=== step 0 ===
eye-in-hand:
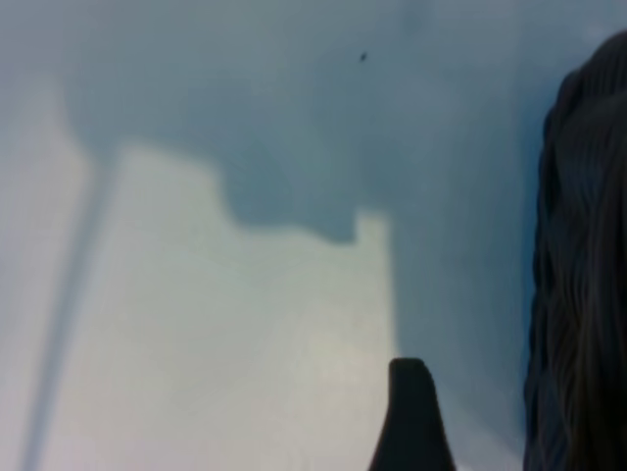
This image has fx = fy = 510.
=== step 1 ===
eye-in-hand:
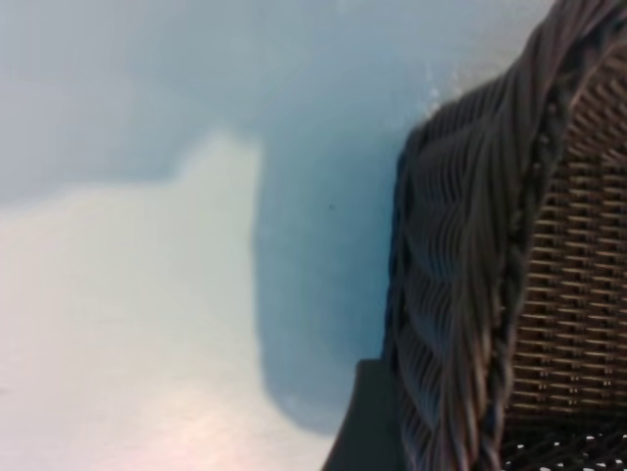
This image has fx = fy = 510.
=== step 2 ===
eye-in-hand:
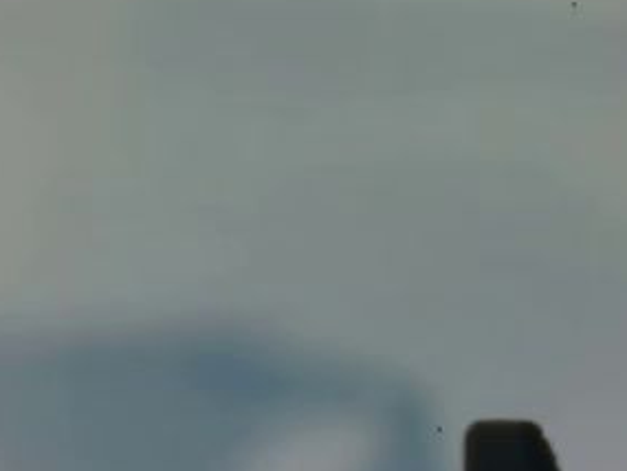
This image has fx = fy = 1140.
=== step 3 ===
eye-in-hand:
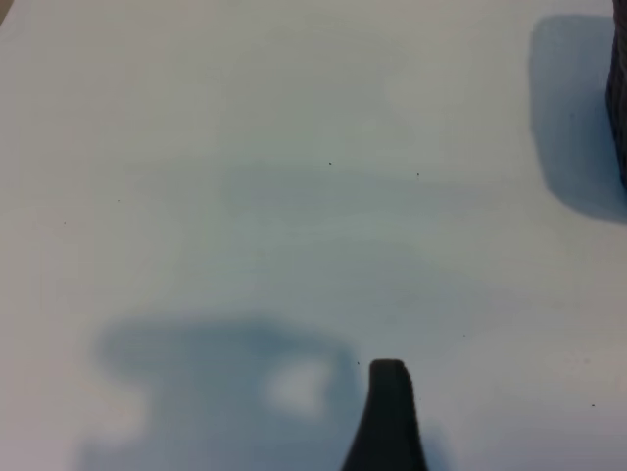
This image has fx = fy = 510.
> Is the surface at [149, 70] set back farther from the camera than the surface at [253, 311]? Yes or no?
Yes
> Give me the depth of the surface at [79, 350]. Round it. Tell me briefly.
The depth is 25 cm.
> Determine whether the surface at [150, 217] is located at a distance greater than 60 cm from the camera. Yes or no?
No
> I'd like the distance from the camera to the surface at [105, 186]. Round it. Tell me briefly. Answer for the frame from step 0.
It's about 14 cm away.
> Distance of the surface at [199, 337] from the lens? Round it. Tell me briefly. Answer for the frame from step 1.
Somewhere near 18 cm.
